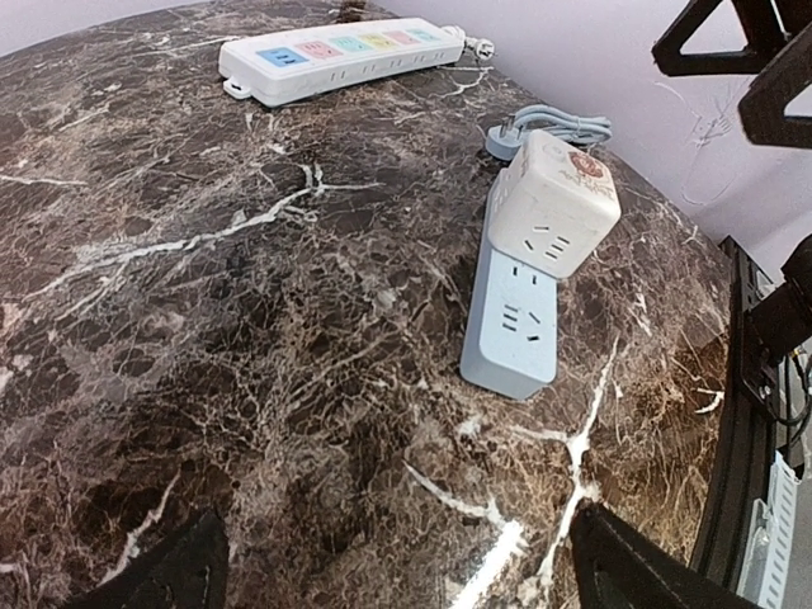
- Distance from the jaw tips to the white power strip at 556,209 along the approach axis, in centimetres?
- 15 centimetres.
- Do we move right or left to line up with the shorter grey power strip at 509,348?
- Right.
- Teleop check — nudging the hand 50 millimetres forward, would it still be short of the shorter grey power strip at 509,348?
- Yes.
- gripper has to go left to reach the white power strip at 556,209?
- No.
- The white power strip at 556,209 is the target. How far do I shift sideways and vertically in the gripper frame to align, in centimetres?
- Right by 8 centimetres, up by 5 centimetres.
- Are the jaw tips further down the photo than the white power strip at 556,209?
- Yes.
